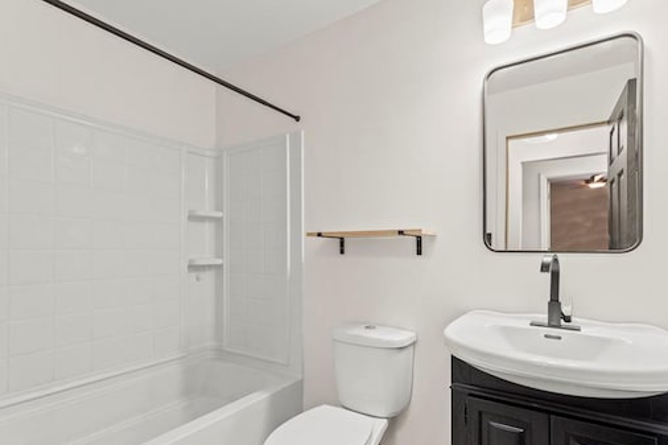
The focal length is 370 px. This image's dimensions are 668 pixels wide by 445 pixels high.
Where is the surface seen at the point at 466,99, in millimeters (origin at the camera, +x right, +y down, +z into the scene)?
(588, -537, 1627)

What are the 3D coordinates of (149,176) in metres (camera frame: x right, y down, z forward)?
(-1.10, -0.27, 2.34)

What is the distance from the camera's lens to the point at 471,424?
3.91ft

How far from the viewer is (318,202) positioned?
2.12 metres

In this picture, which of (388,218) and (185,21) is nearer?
(388,218)

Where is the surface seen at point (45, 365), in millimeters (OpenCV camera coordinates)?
(-1374, 687, 1857)

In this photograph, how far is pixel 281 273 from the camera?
2288 millimetres

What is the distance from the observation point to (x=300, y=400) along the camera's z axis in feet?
7.05

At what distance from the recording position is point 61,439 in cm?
185

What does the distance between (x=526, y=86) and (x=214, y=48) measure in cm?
188

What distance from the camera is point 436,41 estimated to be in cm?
173

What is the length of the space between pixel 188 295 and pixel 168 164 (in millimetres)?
849

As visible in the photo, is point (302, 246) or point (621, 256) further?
point (302, 246)

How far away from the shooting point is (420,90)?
176 cm

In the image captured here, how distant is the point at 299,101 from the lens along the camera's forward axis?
2243 millimetres

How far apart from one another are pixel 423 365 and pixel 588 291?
77 centimetres

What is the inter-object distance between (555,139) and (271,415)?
1.90 meters

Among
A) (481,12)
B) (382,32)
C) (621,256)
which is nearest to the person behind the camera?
(621,256)

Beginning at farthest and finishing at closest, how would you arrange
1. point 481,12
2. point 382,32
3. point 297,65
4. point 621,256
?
point 297,65 → point 382,32 → point 481,12 → point 621,256

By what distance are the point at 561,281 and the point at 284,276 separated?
148 centimetres

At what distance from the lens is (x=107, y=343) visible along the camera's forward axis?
208 centimetres

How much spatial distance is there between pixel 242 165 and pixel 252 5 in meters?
0.94

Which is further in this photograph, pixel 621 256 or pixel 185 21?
pixel 185 21
